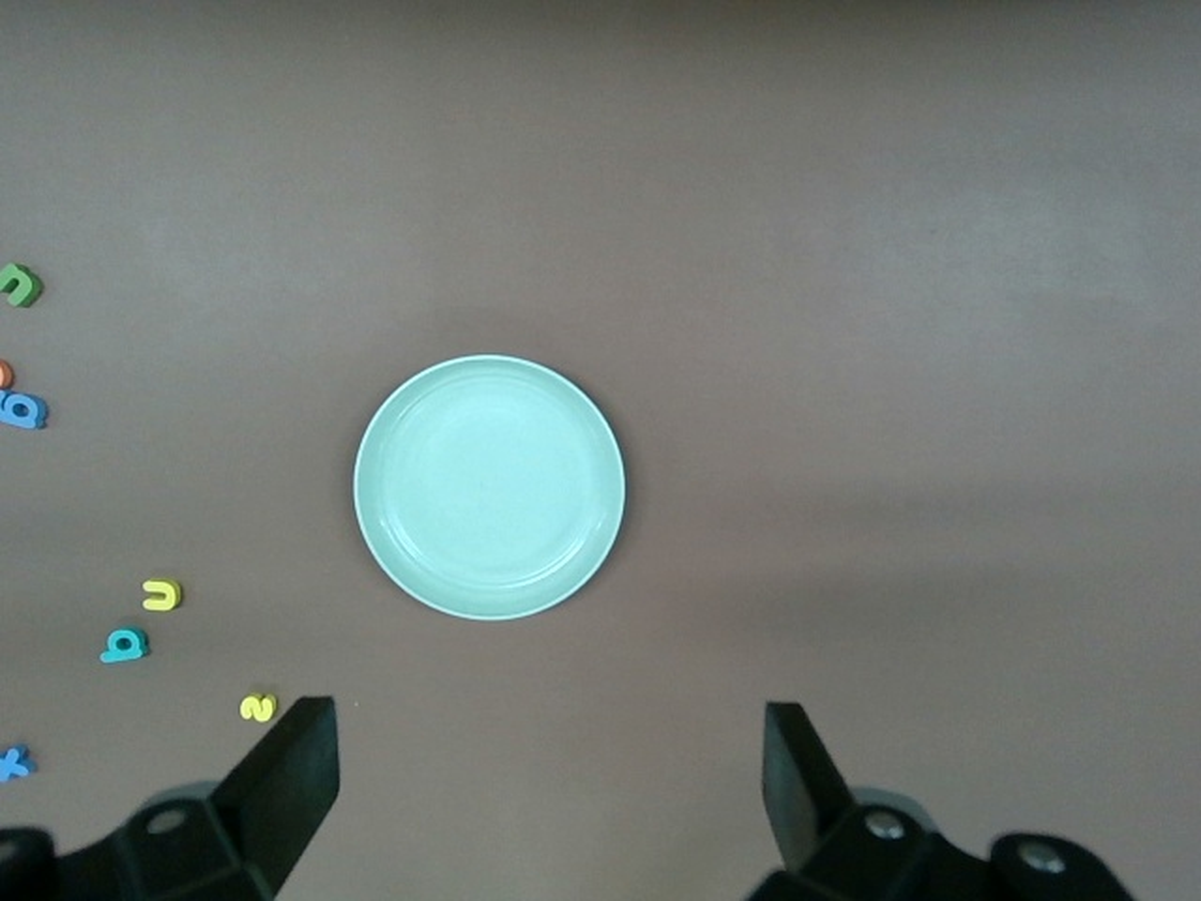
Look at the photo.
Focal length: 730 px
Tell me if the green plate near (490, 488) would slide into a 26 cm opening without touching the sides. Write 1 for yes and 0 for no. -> 1
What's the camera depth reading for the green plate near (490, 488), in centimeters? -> 55.5
